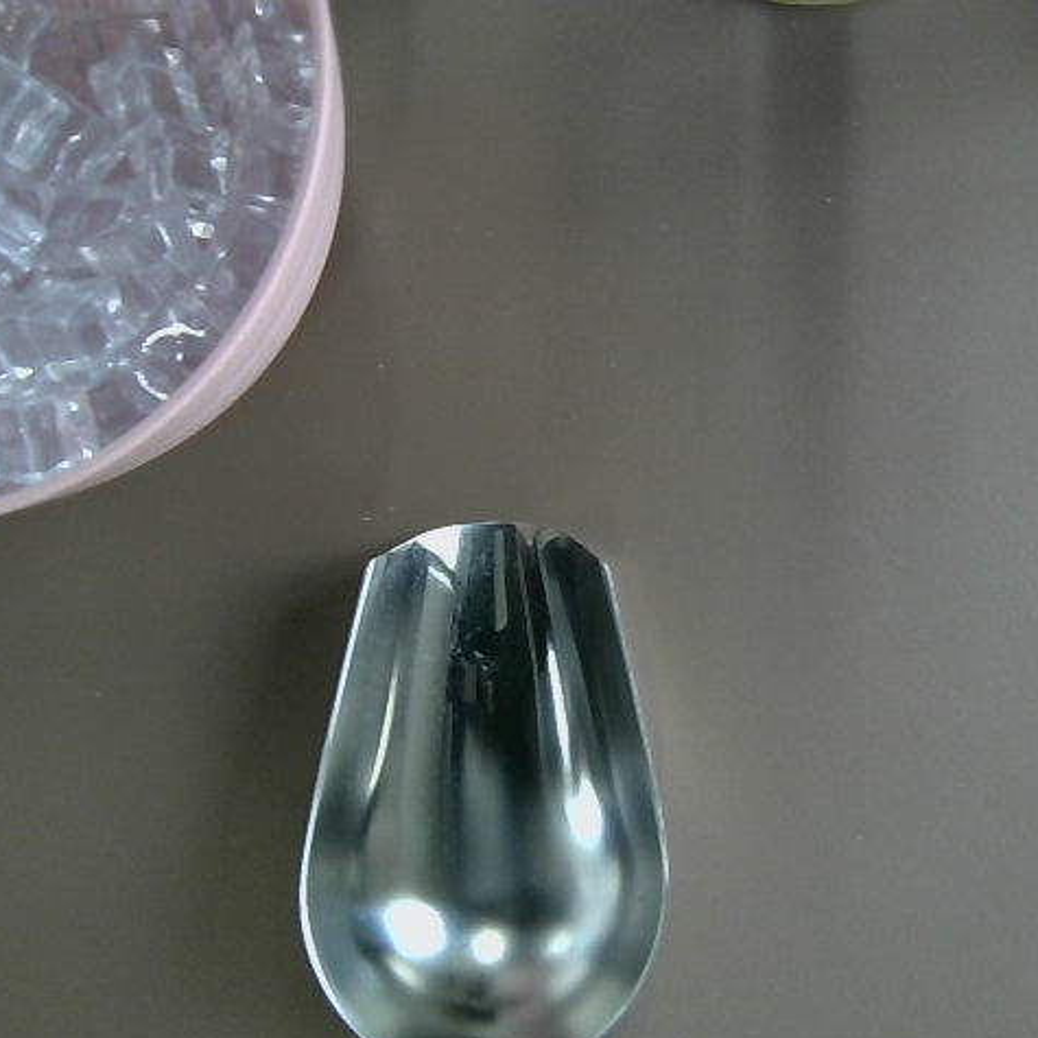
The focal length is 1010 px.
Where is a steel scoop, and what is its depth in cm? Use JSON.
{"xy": [484, 857], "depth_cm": 27.8}
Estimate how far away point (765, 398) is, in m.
0.306
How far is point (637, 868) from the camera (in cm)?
27.3
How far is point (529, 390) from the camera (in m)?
0.309
